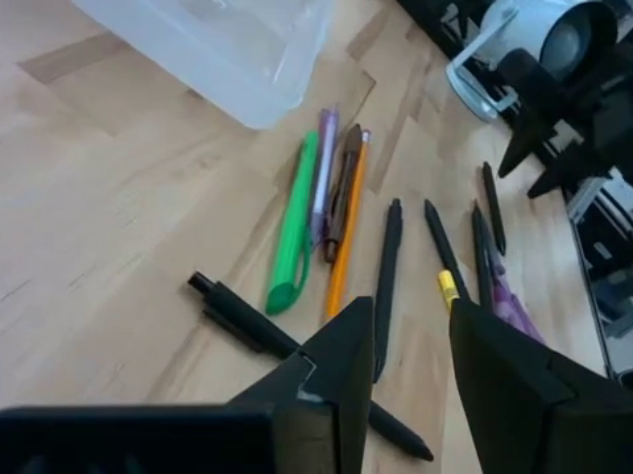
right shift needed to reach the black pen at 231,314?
no
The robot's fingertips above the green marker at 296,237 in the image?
No.
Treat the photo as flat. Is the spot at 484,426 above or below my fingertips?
The spot at 484,426 appears below the fingertips in the photo.
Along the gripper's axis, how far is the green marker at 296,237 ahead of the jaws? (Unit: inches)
5.2 in or so.
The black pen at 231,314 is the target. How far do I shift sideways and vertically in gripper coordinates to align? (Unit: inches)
To line the gripper up with the black pen at 231,314 in its own frame, it should move 3.0 in left and 1.7 in down.
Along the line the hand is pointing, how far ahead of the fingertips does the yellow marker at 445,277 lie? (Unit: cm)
About 20.3 cm, forward only.
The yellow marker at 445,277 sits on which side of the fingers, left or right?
That's right.
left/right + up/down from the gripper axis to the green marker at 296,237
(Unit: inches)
The gripper should go 2.2 in left and 1.0 in down.
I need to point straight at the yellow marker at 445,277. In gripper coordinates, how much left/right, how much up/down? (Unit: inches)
It's 1.7 in right and 3.2 in down.
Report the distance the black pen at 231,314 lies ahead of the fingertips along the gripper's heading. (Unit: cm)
Around 7.7 cm forward.
